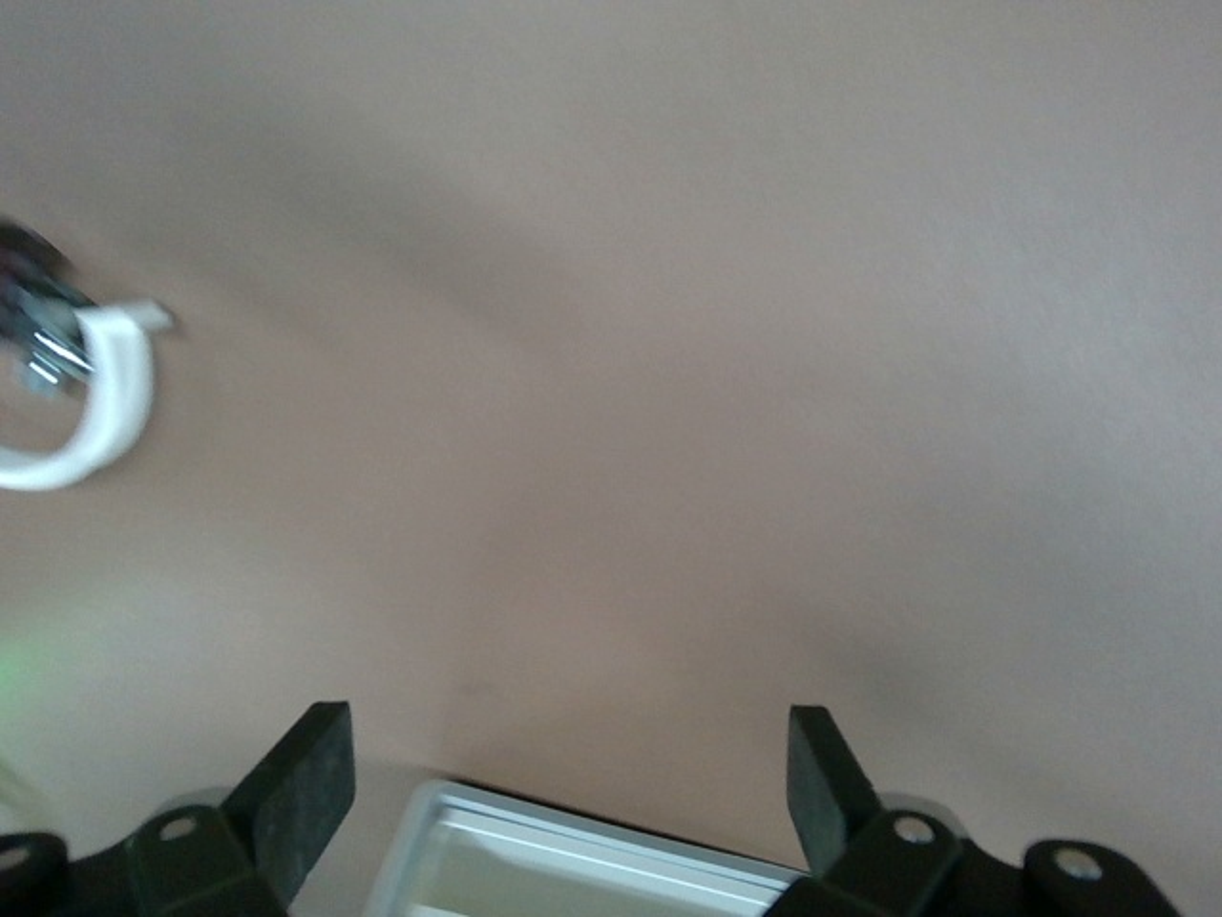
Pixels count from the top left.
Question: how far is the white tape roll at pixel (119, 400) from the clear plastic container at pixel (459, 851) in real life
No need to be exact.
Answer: 13 inches

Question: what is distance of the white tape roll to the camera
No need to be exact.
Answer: 15 inches

